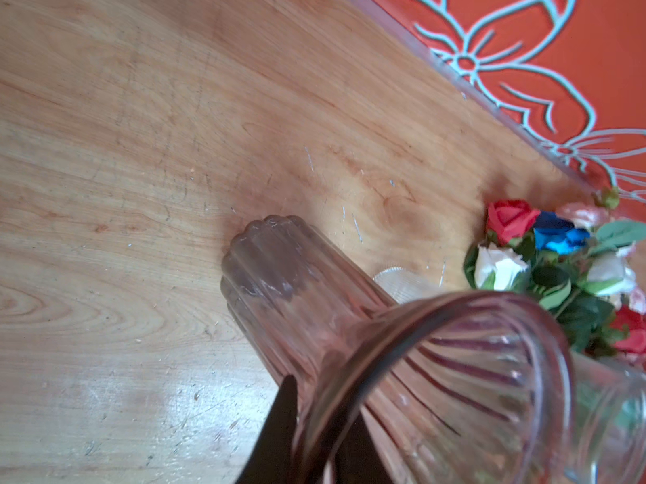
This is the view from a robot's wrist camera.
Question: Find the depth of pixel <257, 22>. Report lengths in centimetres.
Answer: 23.3 centimetres

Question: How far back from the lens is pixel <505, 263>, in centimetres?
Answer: 33.2 centimetres

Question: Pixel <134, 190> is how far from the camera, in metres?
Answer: 0.214 metres

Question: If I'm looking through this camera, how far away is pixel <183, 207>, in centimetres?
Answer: 23.0 centimetres

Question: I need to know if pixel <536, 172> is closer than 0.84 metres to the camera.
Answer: Yes

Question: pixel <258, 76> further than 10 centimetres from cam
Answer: Yes

